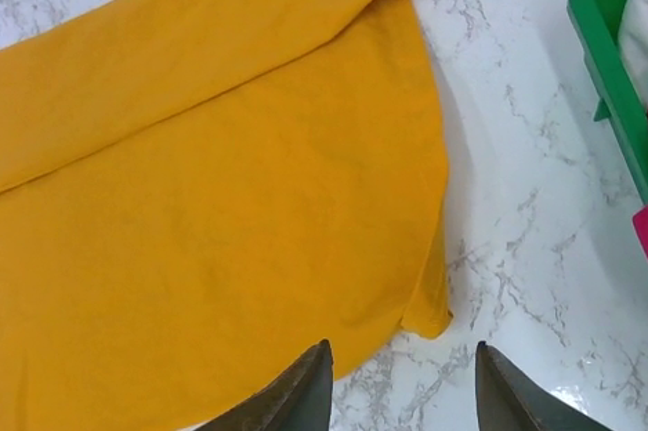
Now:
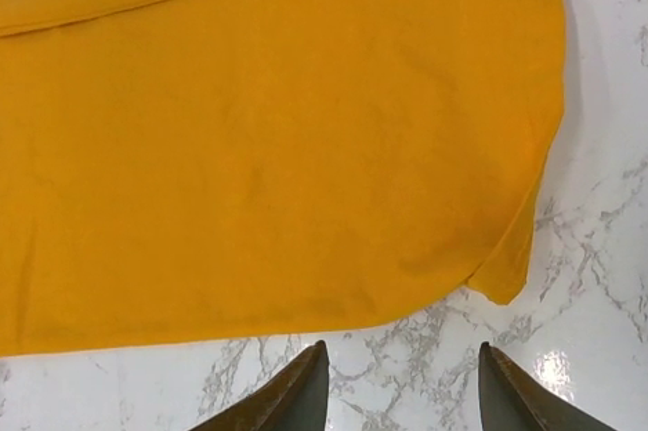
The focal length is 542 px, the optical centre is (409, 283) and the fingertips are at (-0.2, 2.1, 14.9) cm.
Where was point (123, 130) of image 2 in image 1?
[91, 258]
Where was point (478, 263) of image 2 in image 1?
[403, 307]
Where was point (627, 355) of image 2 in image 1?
[556, 361]
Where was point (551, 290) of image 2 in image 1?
[479, 318]
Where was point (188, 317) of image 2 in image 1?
[171, 407]
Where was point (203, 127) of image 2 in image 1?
[159, 242]
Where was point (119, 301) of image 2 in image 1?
[108, 407]
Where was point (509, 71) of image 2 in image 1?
[402, 143]
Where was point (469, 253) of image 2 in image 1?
[396, 300]
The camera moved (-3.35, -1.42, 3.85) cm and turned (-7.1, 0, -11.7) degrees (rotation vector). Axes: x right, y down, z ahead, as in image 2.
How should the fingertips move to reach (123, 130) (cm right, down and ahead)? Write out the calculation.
In image 1: (91, 258)
Lens distortion: small
Corrected for the turn = (91, 258) rotated by (7.1, 0, 11.7) degrees = (103, 125)
Disparity in x = 103 − 123 = -20 px
Pixels from centre = 103 − 409 = -306 px
Depth = (focal length × move right − pixels from centre × move ahead) ÷ disparity = (542 × (-3.35) − (-306) × 3.85) ÷ (-20) = (-1815.7 − (-1178.1)) ÷ (-20) = -637.6 ÷ (-20) = 31.9 cm
Right of the camera ≈ -17.0 cm
Down from the camera ≈ -9.1 cm
From the fingertips = (right, down, depth) − fingertips = (-17.0, -9.1, 31.9) − (-0.2, 2.1, 14.9) = (-16.8, -11.2, 17.0) cm
Between the fingers? no
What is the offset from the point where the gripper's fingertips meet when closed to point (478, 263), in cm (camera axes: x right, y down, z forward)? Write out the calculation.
In image 1: (403, 307)
Lens distortion: small
Corrected for the turn = (403, 307) rotated by (7.1, 0, 11.7) degrees = (405, 238)
Disparity in x = 405 − 478 = -73 px
Pixels from centre = 405 − 409 = -4 px
Depth = (focal length × move right − pixels from centre × move ahead) ÷ disparity = (542 × (-3.35) − (-4) × 3.85) ÷ (-73) = (-1815.7 − (-15.4)) ÷ (-73) = -1800.3 ÷ (-73) = 24.7 cm
Right of the camera = (x − centre x) × depth ÷ focal length = (478 − 409) × 24.7 ÷ 542 = 3.1 cm
Down from the camera = (y − centre y) × depth ÷ focal length = (263 − 283) × 24.7 ÷ 542 = -0.9 cm
From the fingertips = (right, down, depth) − fingertips = (3.1, -0.9, 24.7) − (-0.2, 2.1, 14.9) = (3.3, -3.0, 9.8) cm
Between the fingers? no
